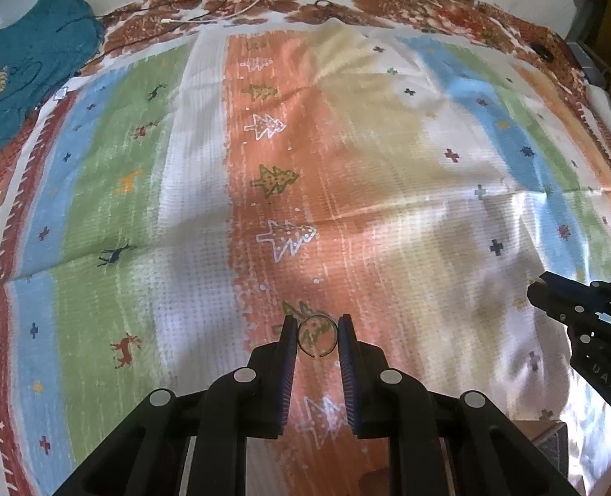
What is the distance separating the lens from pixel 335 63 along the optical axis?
320mm

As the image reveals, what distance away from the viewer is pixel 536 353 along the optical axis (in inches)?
6.72

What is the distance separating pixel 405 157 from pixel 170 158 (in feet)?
0.756

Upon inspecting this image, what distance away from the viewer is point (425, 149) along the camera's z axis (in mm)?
256

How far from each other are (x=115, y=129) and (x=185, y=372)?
297mm

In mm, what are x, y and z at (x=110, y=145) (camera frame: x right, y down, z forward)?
(-231, -123, 250)

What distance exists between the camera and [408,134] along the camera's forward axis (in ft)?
0.864

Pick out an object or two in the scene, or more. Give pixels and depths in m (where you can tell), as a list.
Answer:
- striped bedspread (204,213): 0.218 m
- blanket (357,186): 0.230 m
- thin ring (317,337)

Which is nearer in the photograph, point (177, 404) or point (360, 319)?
point (177, 404)

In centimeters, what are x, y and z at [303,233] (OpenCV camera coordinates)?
(-0.2, -1.1, 20.1)

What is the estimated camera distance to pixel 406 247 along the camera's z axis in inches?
8.40

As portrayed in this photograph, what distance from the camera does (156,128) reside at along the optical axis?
0.258 meters

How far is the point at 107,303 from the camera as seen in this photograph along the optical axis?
0.176 meters

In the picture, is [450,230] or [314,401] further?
[450,230]

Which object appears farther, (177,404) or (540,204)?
(540,204)

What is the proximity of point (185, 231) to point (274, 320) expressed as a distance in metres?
0.099

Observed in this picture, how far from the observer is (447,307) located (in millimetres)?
194

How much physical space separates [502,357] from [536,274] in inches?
3.80
